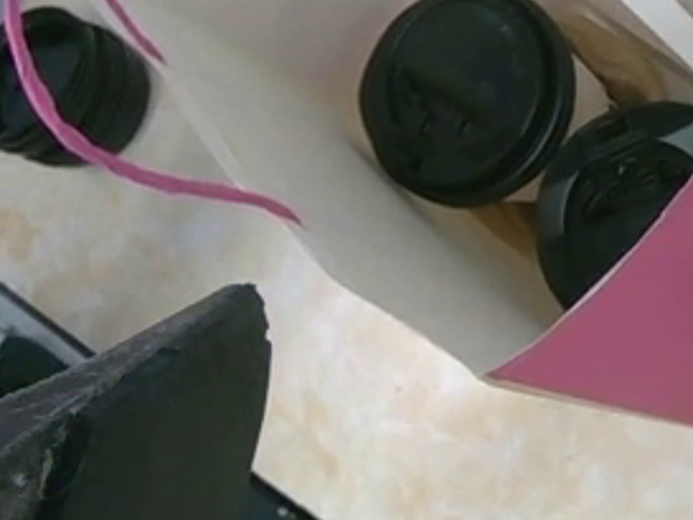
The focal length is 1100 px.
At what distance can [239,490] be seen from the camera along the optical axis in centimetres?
14.6

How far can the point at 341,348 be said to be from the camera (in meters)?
0.61

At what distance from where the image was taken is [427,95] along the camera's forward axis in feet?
1.42

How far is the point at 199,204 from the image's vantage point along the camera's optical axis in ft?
2.25

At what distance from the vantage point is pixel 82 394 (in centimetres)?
11.0

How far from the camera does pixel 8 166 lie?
0.79 metres

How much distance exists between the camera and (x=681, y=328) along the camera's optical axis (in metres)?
0.31

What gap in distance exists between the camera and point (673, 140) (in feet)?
1.21

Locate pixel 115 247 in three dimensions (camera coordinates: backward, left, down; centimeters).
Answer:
(-71.8, 13.4, -0.9)

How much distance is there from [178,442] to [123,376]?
0.56 inches

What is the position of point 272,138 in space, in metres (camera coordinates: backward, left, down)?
(-0.360, 0.022, -0.039)

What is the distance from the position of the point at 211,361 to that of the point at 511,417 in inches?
16.62

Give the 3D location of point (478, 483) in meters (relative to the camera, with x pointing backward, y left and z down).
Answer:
(-0.544, -0.066, 0.108)

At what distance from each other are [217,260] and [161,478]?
549 millimetres

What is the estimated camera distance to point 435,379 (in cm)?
56.9
